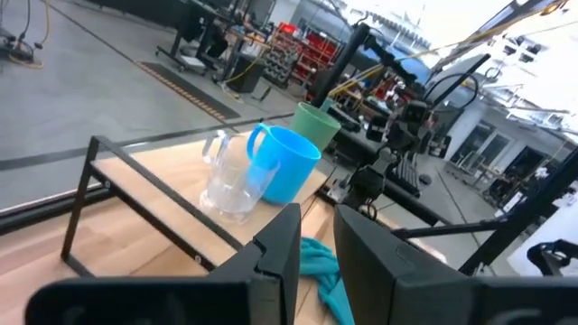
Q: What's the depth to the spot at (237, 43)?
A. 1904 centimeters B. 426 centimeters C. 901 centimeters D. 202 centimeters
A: B. 426 centimeters
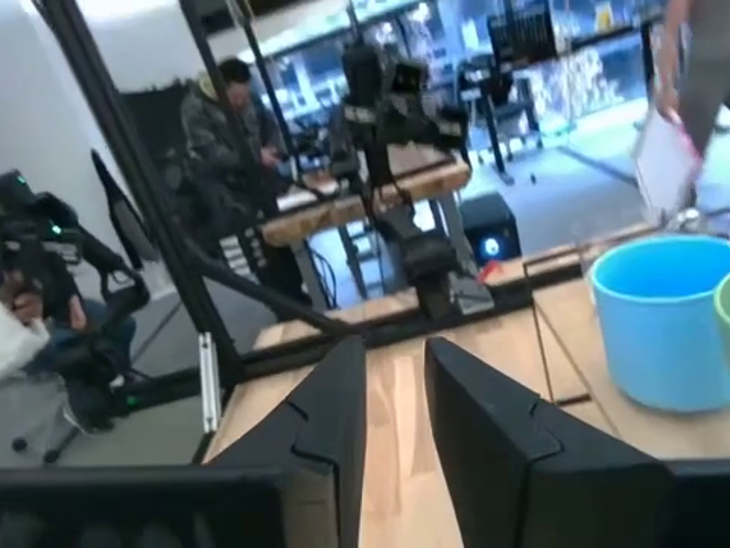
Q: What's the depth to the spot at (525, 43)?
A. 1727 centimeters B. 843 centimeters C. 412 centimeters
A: C. 412 centimeters
